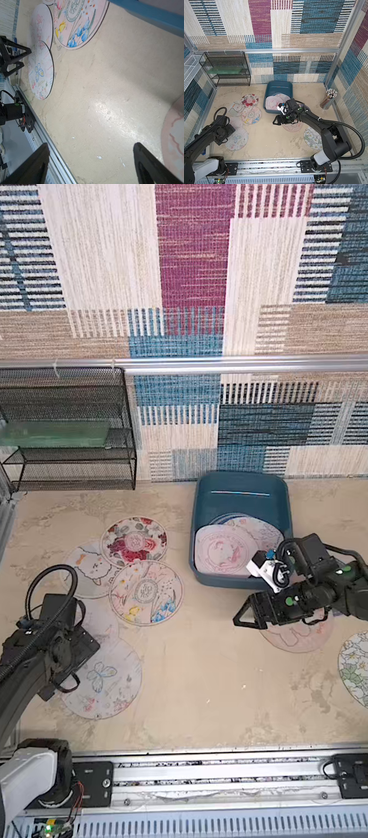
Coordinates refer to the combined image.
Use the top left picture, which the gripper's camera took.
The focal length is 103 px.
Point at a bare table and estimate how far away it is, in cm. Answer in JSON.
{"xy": [105, 95], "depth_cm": 20.0}
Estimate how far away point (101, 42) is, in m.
0.202
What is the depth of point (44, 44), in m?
0.332
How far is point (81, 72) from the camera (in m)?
0.237
